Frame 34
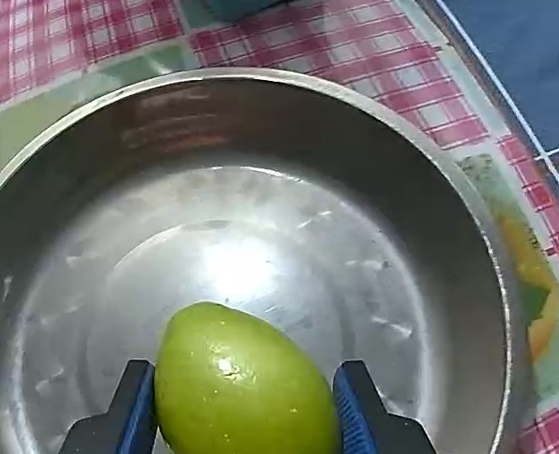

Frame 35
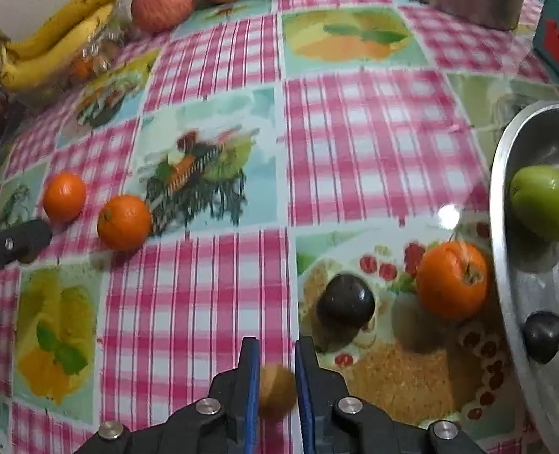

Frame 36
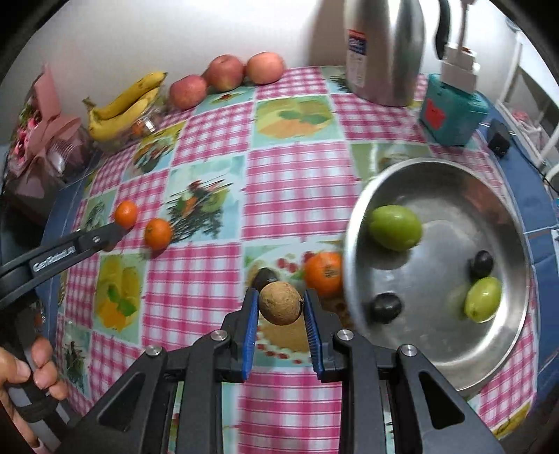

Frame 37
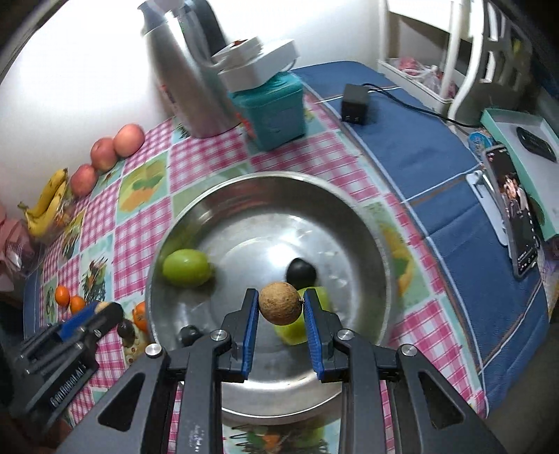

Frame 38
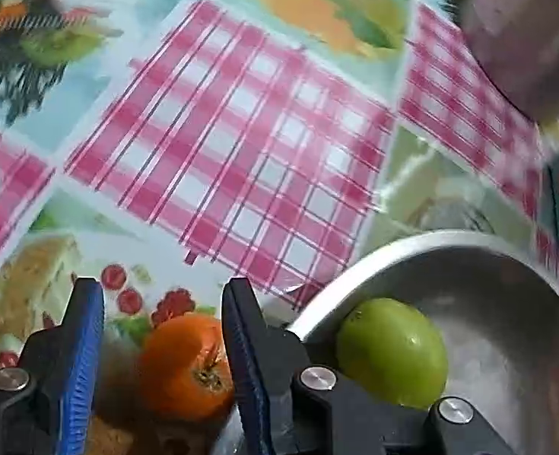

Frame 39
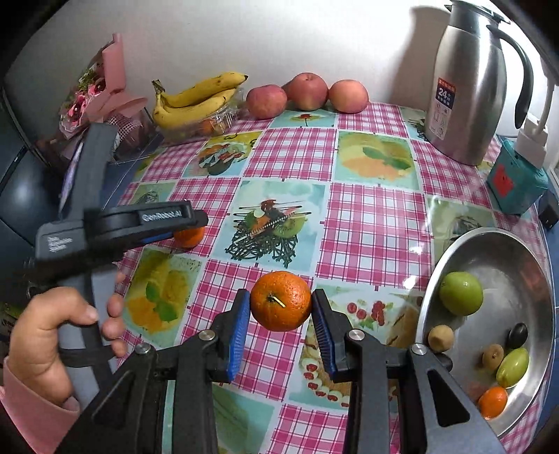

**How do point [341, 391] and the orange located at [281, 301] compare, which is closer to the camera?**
the orange located at [281, 301]

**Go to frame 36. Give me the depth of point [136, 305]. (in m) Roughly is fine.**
0.21 metres

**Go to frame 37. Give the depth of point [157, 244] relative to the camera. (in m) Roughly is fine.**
0.25 metres

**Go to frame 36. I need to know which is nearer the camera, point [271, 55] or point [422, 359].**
point [422, 359]

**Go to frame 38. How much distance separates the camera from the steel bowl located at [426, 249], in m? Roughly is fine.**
0.18 metres

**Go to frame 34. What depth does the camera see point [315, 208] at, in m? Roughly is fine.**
0.23 metres

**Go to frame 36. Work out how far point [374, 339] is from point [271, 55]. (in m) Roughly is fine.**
0.43 metres

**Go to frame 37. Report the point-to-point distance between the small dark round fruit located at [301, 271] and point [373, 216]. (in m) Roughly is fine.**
0.10 metres

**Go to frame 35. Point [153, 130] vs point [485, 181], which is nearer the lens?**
point [485, 181]

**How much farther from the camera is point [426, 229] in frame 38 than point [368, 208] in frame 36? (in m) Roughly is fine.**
0.06 metres

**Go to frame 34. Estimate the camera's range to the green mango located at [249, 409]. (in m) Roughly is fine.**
0.10 metres

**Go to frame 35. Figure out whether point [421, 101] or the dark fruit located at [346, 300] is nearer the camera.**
the dark fruit located at [346, 300]

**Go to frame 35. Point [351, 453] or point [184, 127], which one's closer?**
point [351, 453]

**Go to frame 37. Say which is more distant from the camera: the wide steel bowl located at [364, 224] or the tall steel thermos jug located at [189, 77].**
the tall steel thermos jug

